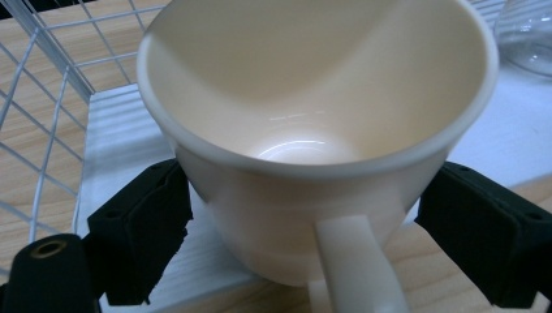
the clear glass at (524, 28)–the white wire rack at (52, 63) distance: 288 mm
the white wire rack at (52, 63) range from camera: 170 mm
